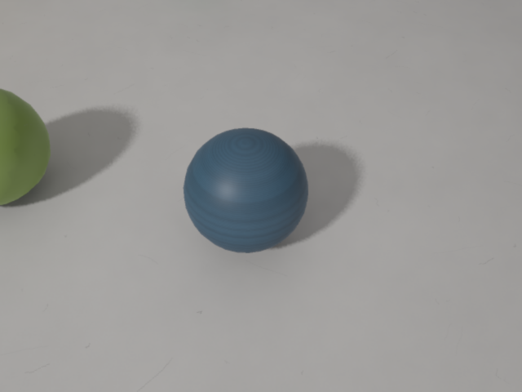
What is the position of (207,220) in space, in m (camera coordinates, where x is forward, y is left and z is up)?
(0.184, 0.022, -0.010)

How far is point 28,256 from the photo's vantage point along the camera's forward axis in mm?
212

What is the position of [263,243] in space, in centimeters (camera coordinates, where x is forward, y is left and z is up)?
(18.9, -0.1, -2.0)

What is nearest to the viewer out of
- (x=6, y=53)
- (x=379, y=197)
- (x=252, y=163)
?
(x=252, y=163)

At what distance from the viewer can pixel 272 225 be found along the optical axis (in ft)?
0.600

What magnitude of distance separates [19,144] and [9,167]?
12mm

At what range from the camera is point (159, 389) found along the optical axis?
17.1cm

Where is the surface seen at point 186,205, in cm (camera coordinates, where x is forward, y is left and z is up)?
(19.6, 3.3, -0.4)

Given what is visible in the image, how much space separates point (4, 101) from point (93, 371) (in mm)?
130

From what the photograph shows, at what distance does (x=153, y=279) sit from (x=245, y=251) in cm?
4.5

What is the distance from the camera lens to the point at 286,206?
0.183 meters

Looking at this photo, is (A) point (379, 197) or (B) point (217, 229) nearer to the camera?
(B) point (217, 229)

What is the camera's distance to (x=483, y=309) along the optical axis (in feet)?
0.644

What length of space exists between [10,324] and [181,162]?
118 mm

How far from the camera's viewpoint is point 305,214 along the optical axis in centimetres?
23.3

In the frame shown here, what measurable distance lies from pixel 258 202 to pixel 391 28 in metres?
0.271

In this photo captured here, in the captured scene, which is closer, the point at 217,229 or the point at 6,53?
the point at 217,229

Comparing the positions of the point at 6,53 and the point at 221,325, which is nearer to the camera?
the point at 221,325

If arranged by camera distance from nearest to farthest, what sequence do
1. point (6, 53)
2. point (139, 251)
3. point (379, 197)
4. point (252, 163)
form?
point (252, 163) < point (139, 251) < point (379, 197) < point (6, 53)

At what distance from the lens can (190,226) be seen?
22.6 centimetres

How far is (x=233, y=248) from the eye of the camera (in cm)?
19.2

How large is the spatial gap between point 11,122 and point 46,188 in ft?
0.155

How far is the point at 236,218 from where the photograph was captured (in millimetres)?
178
